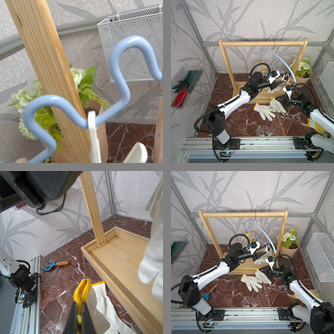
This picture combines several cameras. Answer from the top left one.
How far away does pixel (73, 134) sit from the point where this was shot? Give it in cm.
About 28.5 cm from the camera.
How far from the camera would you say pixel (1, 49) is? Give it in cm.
53.3 cm from the camera.
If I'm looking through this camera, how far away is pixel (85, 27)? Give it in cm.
That's 60.0 cm.
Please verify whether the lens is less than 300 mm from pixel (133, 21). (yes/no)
No
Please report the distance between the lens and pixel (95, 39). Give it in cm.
Estimated at 63.5 cm.
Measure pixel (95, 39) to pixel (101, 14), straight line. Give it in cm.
It comes to 8.6 cm.
